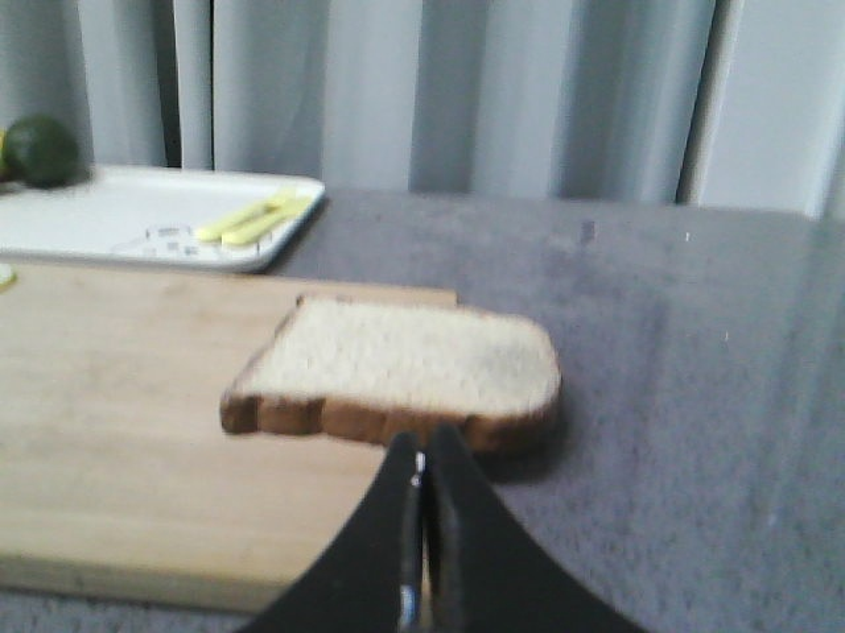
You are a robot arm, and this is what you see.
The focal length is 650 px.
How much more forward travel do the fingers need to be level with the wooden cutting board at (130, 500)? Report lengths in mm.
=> 90 mm in the pointing direction.
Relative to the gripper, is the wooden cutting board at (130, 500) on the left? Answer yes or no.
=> yes
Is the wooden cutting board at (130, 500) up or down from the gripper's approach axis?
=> Shift down.
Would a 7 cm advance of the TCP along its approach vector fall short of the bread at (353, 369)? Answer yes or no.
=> yes
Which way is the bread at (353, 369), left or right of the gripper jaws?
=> Confirmed: left.
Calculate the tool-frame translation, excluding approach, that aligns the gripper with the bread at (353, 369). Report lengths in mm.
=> Move the gripper 33 mm to the left and 56 mm down.
